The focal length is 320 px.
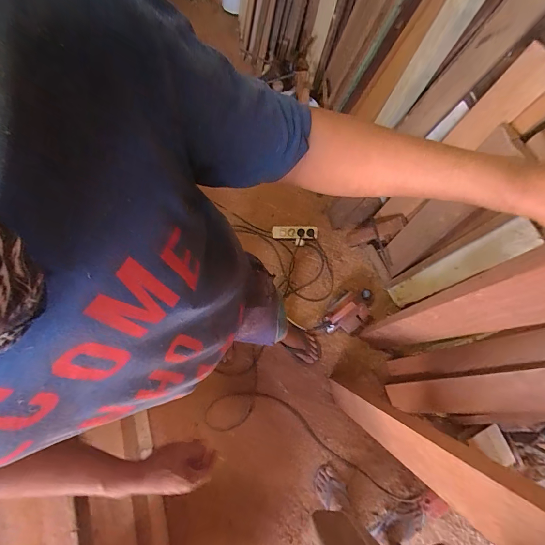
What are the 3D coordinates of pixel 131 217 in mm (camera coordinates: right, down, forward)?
(-99, -39, 226)

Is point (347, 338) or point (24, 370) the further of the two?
point (347, 338)

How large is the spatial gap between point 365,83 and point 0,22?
1539mm

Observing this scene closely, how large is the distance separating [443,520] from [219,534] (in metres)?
0.826

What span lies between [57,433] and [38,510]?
64.1 cm

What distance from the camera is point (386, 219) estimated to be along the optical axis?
4.499 ft

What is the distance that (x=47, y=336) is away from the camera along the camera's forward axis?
0.690ft

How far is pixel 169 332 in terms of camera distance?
1.060 feet

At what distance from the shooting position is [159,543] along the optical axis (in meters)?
1.131

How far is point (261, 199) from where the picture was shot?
160.7cm

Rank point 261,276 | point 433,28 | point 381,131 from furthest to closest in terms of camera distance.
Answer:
point 433,28, point 261,276, point 381,131

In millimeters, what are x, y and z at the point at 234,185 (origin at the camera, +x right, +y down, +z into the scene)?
(-42, -96, 357)

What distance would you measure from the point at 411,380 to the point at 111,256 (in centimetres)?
126.8

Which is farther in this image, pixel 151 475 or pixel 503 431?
pixel 503 431

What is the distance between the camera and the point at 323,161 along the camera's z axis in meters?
0.373

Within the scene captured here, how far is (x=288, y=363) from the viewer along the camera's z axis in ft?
4.580

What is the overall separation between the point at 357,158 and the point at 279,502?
1.369 m

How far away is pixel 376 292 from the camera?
1466mm

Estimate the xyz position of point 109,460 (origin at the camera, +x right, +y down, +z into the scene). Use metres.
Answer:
(-0.242, 0.278, 0.480)

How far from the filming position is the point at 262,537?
4.031 feet

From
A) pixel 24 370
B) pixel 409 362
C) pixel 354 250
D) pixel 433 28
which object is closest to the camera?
pixel 24 370

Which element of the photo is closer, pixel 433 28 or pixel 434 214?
pixel 433 28

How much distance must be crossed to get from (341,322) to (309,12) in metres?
1.386
